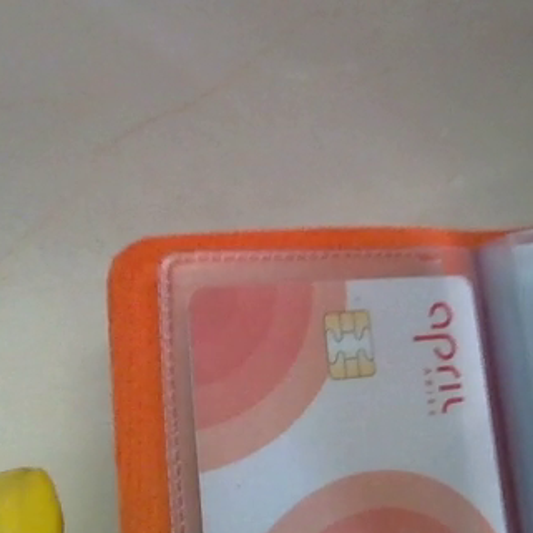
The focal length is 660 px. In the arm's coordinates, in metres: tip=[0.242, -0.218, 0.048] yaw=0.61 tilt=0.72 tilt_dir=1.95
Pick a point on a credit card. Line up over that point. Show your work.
Credit card: pixel (351, 475)
Going straight down, the gripper lands at: (328, 494)
Offset right in the image ≈ 0.004 m
Offset up in the image ≈ 0.002 m
Image right, in the arm's axes = (cos(yaw), sin(yaw)) = (cos(0.61), sin(0.61)) = (0.820, 0.573)
Image up, in the arm's axes = (-sin(yaw), cos(yaw)) = (-0.573, 0.820)
Move = offset right × image right + offset up × image up = 0.004 × (0.820, 0.573) + 0.002 × (-0.573, 0.820) = (0.002, 0.004) m
Target = tip + move = (0.242, -0.218) + (0.002, 0.004) = (0.244, -0.214) m
Distance to move = √(0.002² + 0.004²) = 0.004 m
Already lined up (within 0.02 m)? 0.004 < 0.02, so yes
